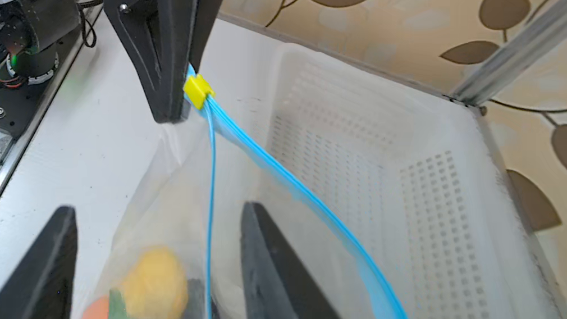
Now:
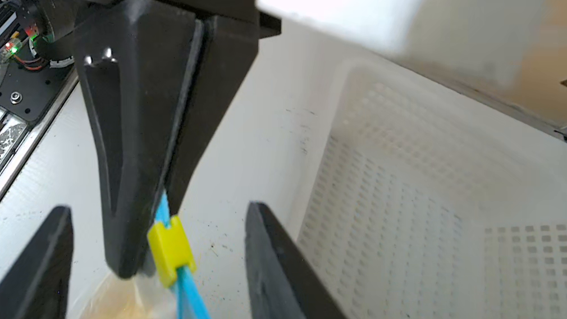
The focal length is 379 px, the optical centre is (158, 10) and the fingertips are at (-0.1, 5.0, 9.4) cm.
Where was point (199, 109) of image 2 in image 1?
[201, 15]
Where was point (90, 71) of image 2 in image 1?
[124, 15]
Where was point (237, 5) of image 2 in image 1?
out of view
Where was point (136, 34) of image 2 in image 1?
out of view
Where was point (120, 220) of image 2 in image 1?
[166, 86]
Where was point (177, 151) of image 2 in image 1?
[193, 39]
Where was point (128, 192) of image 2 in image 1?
[170, 66]
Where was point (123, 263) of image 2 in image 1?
[172, 112]
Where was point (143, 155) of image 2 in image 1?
[177, 40]
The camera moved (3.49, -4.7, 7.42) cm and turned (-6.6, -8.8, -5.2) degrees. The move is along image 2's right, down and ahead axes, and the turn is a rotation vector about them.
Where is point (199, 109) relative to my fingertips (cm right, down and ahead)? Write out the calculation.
Same point in image 1: (201, 15)
Lens distortion: small
Corrected for the turn = (201, 15) rotated by (6.6, 8.8, 5.2) degrees = (263, -23)
Shift in y = -23 − 109 = -132 px
Pixels from centre = -23 − 10 = -33 px
Depth = (focal length × move down − pixels from centre × move ahead) ÷ shift = (379 × (-4.7) − (-33) × 7.42) ÷ (-132) = (-1781.3 − (-244.86)) ÷ (-132) = -1536.44 ÷ (-132) = 11.6 cm
Right of the camera ≈ 1.3 cm
Down from the camera ≈ 2.9 cm
From the fingertips = (right, down, depth) − fingertips = (1.3, 2.9, 11.6) − (-0.1, 5.0, 9.4) = (1.4, -2.1, 2.2) cm
Between the fingers? no
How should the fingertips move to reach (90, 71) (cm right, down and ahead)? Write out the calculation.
Same point in image 1: (124, 15)
Lens distortion: small
Corrected for the turn = (124, 15) rotated by (6.6, 8.8, 5.2) degrees = (184, -29)
Shift in y = -29 − 71 = -100 px
Pixels from centre = -29 − 10 = -39 px
Depth = (focal length × move down − pixels from centre × move ahead) ÷ shift = (379 × (-4.7) − (-39) × 7.42) ÷ (-100) = (-1781.3 − (-289.38)) ÷ (-100) = -1491.92 ÷ (-100) = 14.9 cm
Right of the camera = (x − centre x) × depth ÷ focal length = (90 − 158) × 14.9 ÷ 379 = -2.7 cm
Down from the camera = (y − centre y) × depth ÷ focal length = (71 − 10) × 14.9 ÷ 379 = 2.4 cm
From the fingertips = (right, down, depth) − fingertips = (-2.7, 2.4, 14.9) − (-0.1, 5.0, 9.4) = (-2.6, -2.6, 5.5) cm
Between the fingers? no
